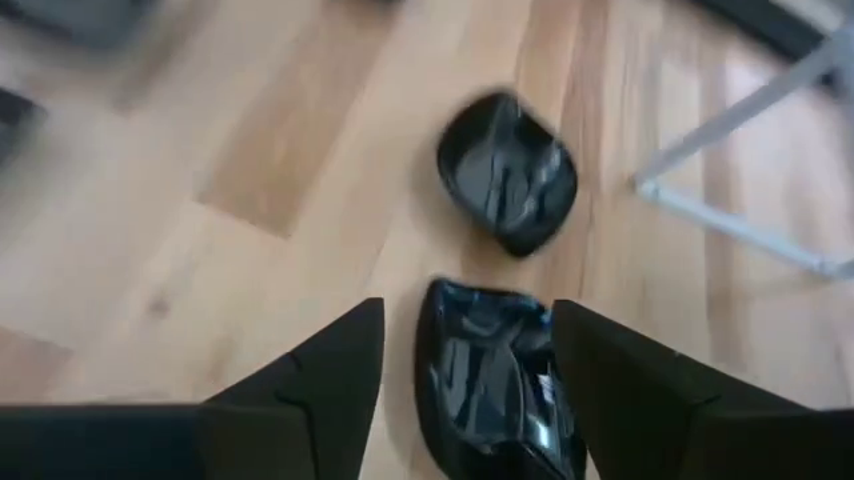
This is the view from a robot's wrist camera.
Input: How much is the width of the glossy black plate at pixel (x=509, y=174)? [cm] Tell me briefly.
Output: It's about 8.2 centimeters across.
